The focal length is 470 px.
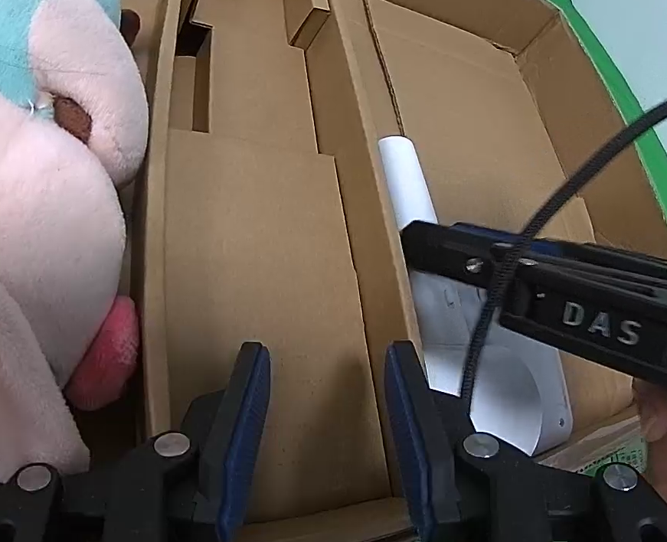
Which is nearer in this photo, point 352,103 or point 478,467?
point 478,467

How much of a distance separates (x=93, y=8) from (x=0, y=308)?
9.2 centimetres

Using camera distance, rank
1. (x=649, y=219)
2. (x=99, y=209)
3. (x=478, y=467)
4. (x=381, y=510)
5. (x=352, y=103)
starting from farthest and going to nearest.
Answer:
(x=649, y=219) → (x=352, y=103) → (x=381, y=510) → (x=99, y=209) → (x=478, y=467)

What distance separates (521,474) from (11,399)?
9.7 centimetres

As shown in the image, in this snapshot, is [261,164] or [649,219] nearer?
[261,164]

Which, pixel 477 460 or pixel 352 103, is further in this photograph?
pixel 352 103

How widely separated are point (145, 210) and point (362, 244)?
87 millimetres

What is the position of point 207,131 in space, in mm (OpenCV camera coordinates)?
(-55, -60, 193)

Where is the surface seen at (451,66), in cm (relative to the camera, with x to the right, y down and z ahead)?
(10.4, -17.7, 37.4)

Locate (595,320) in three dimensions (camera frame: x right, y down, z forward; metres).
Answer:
(0.074, 0.015, 0.119)

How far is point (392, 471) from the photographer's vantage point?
15.7cm

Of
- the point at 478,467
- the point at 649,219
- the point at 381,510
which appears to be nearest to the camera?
the point at 478,467

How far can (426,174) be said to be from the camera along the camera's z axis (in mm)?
299

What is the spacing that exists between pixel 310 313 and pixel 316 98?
117mm

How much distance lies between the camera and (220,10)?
222 mm

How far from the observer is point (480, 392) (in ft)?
0.593

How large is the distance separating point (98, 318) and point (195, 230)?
0.056 metres

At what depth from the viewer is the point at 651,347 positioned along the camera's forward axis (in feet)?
0.340

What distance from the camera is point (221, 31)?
0.218 meters

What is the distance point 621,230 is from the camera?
0.343 meters

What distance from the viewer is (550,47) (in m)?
0.404

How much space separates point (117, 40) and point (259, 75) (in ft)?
0.357

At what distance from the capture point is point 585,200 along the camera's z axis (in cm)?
37.5
